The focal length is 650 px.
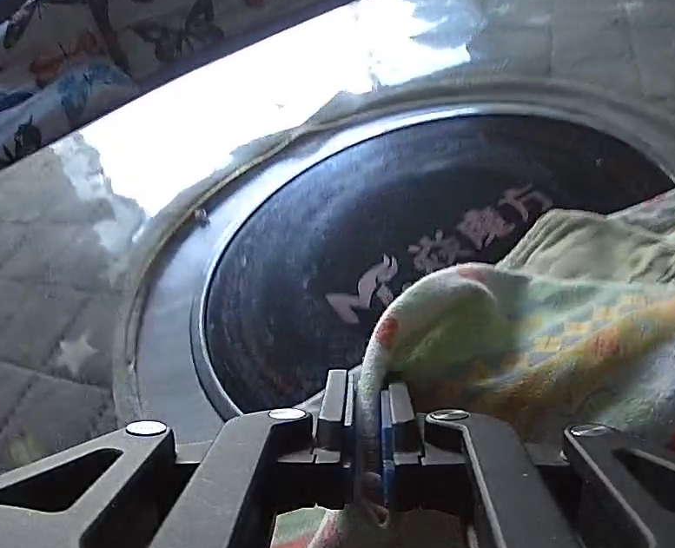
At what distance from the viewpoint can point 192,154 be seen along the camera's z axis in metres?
0.415

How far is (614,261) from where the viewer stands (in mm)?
223

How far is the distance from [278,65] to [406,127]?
173mm

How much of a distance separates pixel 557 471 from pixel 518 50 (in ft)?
1.217

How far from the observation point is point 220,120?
440 millimetres

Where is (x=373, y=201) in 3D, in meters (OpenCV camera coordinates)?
(0.018, -0.036, 0.322)

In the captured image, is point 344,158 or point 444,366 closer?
point 444,366

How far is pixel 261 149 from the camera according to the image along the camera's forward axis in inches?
15.39

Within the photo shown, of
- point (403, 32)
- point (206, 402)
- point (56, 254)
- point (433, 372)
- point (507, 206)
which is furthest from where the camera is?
point (403, 32)

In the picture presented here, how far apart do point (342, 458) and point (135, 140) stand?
0.406 metres

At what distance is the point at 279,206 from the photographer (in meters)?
0.342

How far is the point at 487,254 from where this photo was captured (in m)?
0.269

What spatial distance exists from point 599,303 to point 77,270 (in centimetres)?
28.6

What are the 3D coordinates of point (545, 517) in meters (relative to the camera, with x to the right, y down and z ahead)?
(0.024, 0.029, 0.070)

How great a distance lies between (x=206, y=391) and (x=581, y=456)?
194 millimetres

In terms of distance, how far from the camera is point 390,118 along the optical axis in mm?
376

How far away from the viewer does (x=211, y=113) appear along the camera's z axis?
0.456m

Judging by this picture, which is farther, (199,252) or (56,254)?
(56,254)

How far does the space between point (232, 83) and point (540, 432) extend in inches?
16.05

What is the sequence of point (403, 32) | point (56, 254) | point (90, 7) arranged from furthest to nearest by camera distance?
point (90, 7), point (403, 32), point (56, 254)

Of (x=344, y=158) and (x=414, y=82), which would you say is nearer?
(x=344, y=158)

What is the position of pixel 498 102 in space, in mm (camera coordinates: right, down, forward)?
(93, -99, 356)

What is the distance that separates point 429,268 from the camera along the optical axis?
0.898 feet
